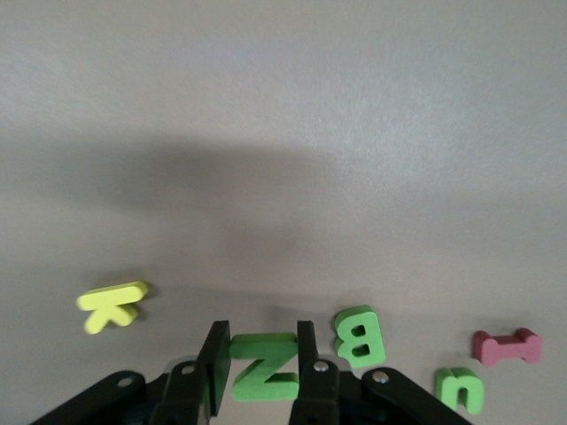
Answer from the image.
Question: Range to point column 34, row 288? Round it. Reply in plain English.
Answer: 18 cm or so.

Question: Estimate how far from the lens point column 395, row 214 is. Round it. Reply in plain English.
Answer: Somewhere near 17 cm.

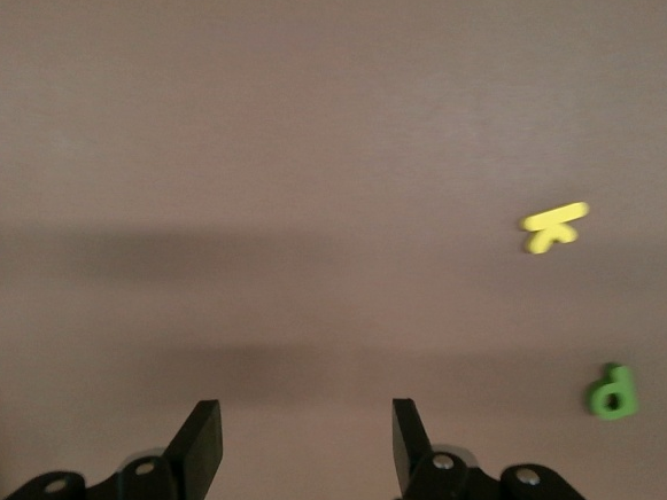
Question: Range to point column 462, row 478? Round it. Reply in plain English.
Answer: 10 cm or so.

Question: Estimate how far from the lens point column 477, row 458 is. Round it. Reply in plain English.
Answer: Somewhere near 27 cm.

